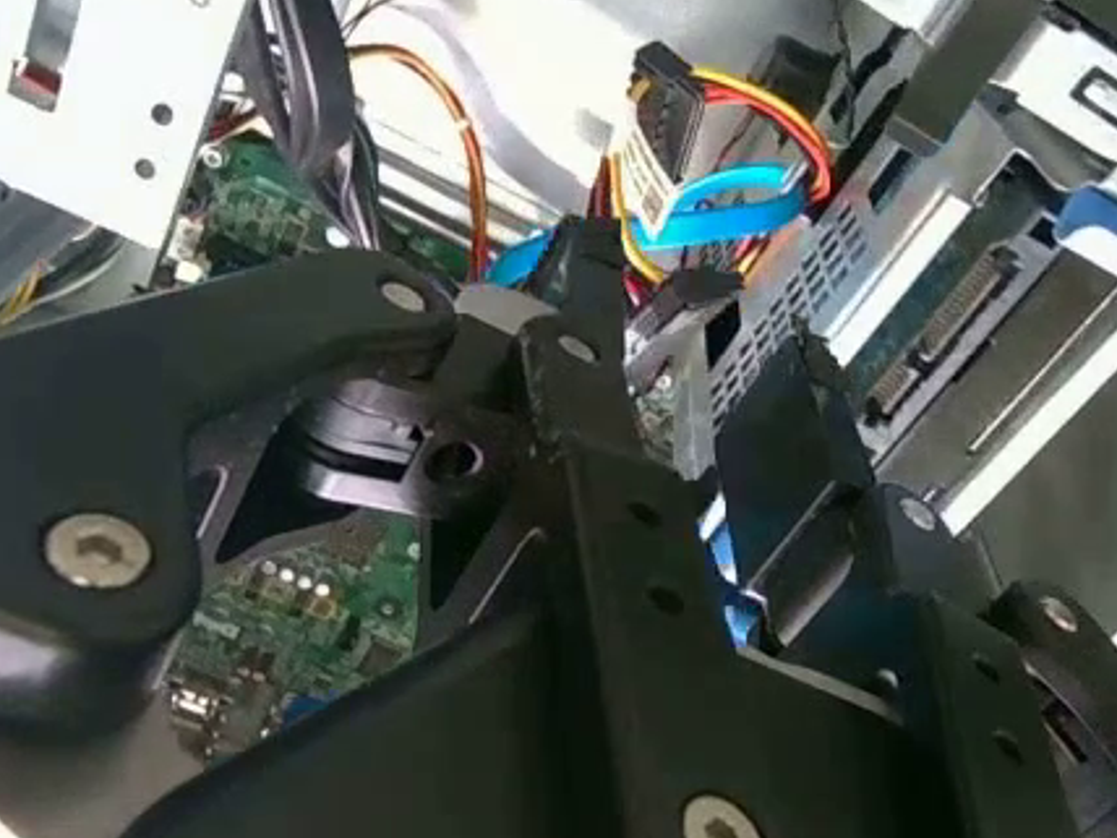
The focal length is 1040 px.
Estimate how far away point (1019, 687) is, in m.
0.093
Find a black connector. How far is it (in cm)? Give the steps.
Location: (669, 110)
Endpoints: (666, 47), (676, 179)
Apparent size = sqrt((676 - 666)^2 + (179 - 47)^2) = 132 px
Actual size ≈ 2.5 cm
Depth = focal length * actual size / apparent size = 1040 * 2.5 / 132 = 19.7 cm
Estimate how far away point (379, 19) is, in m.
0.304
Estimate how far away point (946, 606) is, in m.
0.100
